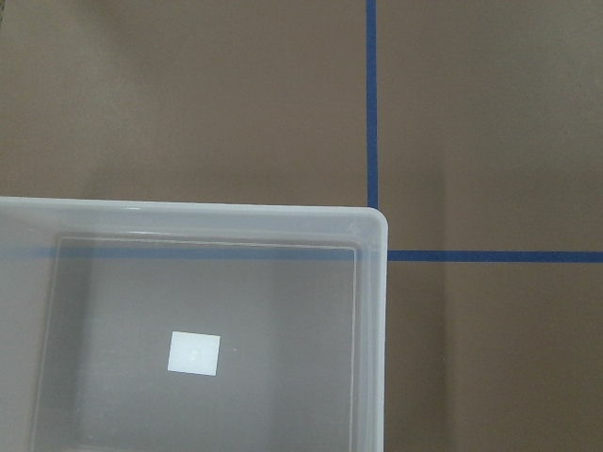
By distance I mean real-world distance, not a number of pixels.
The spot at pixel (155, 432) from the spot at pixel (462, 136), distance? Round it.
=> 39 centimetres
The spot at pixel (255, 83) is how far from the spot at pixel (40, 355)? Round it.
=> 34 centimetres
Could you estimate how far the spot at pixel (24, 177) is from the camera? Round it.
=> 44 centimetres
